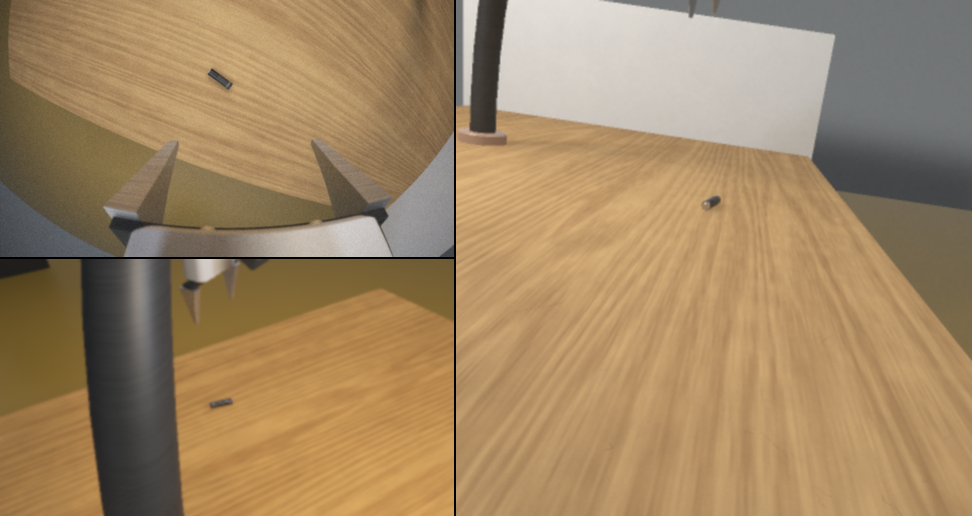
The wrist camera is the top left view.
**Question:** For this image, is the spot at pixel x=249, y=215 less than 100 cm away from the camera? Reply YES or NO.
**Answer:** NO

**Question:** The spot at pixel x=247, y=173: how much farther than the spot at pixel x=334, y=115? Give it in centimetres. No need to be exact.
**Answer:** roughly 10 cm

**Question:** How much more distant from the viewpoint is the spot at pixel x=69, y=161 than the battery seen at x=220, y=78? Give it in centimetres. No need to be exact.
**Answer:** roughly 115 cm

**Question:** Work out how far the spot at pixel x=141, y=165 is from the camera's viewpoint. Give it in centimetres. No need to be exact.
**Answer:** roughly 143 cm

